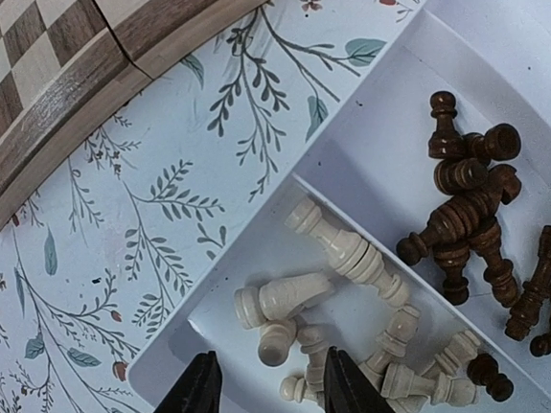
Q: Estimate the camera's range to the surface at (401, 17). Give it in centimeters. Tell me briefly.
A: 12.9 centimeters or so.
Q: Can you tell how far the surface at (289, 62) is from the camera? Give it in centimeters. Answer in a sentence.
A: The depth is 13.4 centimeters.
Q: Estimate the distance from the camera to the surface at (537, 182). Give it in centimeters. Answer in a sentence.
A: Its depth is about 12.2 centimeters.
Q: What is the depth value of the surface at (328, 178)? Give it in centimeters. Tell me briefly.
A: 13.2 centimeters or so.
